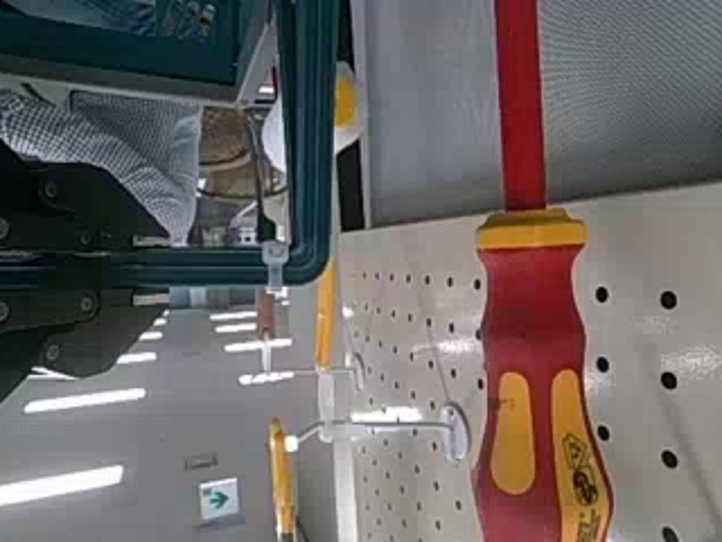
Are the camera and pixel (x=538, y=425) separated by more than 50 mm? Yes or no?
yes
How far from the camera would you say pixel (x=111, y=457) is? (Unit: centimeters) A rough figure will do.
289 cm
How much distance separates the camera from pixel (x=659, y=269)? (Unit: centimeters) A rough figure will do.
17 cm
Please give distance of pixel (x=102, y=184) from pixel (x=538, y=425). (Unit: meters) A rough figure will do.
0.12 m
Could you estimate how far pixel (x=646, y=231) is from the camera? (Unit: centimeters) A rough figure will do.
18 cm
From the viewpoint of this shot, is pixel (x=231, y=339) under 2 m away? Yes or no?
no
